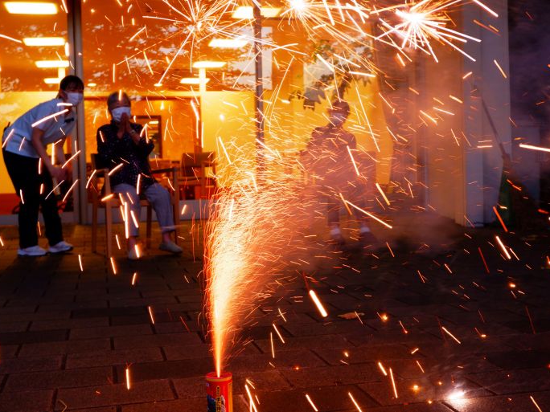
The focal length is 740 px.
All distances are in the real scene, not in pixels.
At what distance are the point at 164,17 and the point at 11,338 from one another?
8.07 meters

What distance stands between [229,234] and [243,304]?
0.82 meters

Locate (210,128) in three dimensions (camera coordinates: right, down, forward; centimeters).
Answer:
(-99, -119, 1123)

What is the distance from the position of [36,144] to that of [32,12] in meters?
4.60

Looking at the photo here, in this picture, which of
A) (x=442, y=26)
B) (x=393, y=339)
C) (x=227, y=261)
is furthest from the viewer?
(x=442, y=26)

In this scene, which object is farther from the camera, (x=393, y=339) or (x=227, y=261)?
(x=227, y=261)

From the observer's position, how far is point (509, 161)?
8.57m

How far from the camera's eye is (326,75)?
36.4 ft

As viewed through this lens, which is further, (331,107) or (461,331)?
(331,107)

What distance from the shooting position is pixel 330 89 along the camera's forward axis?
10868 mm

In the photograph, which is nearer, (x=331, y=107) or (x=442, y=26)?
(x=331, y=107)

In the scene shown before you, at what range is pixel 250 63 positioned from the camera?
11.1m

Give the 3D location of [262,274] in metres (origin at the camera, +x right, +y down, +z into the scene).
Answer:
(-0.10, 0.53, 5.73)

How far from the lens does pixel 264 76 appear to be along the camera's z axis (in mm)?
11046

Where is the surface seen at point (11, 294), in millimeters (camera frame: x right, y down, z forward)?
(-1761, 591, 4905)

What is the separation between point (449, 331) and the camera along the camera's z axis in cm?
365

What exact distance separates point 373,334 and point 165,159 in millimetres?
7689

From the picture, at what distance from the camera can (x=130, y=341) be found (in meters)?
3.57

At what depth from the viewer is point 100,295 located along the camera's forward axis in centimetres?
484

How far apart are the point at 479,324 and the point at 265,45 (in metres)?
8.08

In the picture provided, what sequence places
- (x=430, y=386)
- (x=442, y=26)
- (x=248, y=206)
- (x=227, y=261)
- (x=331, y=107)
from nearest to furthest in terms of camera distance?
(x=430, y=386), (x=227, y=261), (x=248, y=206), (x=331, y=107), (x=442, y=26)

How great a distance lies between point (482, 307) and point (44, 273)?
11.2 ft

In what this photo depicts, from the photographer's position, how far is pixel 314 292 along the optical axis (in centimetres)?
477
